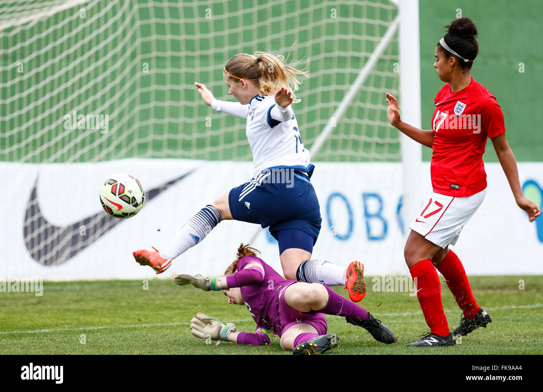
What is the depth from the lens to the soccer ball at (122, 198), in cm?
829.7
